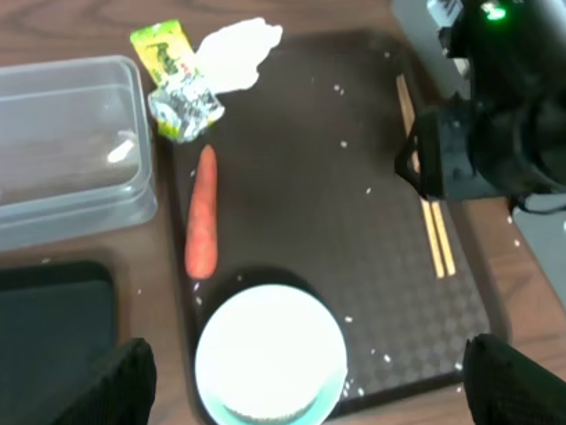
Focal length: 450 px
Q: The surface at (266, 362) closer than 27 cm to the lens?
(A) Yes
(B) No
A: B
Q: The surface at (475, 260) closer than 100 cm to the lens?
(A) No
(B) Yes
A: B
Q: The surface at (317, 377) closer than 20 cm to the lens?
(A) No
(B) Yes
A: A
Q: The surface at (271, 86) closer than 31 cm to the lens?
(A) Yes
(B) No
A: B
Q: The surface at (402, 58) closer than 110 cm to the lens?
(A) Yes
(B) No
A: A
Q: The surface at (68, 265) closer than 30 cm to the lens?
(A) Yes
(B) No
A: B
